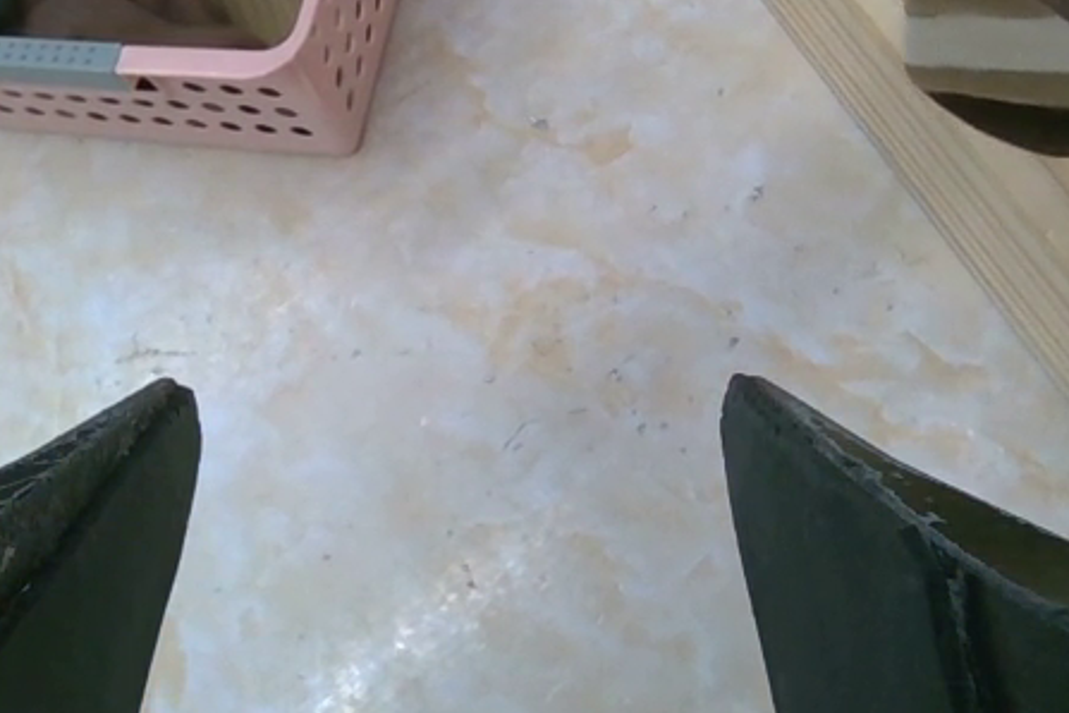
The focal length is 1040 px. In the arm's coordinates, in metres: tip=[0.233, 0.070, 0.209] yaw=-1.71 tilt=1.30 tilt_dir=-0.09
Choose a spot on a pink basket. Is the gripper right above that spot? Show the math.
Pink basket: pixel (257, 99)
Spot straight below the gripper: (574, 580)
Offset right in the image ~ -0.101 m
Offset up in the image ~ 0.160 m
Image right, in the arm's axes = (cos(yaw), sin(yaw)) = (cos(-1.71), sin(-1.71)) = (-0.139, -0.990)
Image up, in the arm's axes = (-sin(yaw), cos(yaw)) = (0.990, -0.139)
Move = offset right * image right + offset up * image up = -0.101 * (-0.139, -0.990) + 0.160 * (0.990, -0.139) = (0.172, 0.078) m
Target = tip + move = (0.233, 0.070) + (0.172, 0.078) = (0.405, 0.148) m
Distance to move = sqrt(0.172**2 + 0.078**2) = 0.189 m
Lined up (within 0.02 m)? 0.189 >= 0.02, so no
